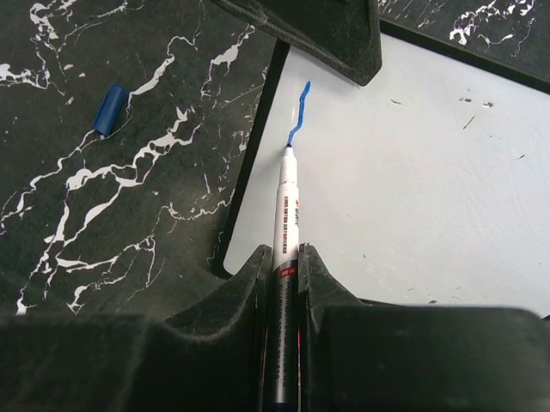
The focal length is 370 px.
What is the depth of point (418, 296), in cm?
31.2
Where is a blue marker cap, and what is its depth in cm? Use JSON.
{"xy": [115, 98], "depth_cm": 29.4}
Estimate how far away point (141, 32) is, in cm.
31.3
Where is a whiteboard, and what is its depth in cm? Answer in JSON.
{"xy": [485, 190], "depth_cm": 22.2}
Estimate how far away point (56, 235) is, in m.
0.278
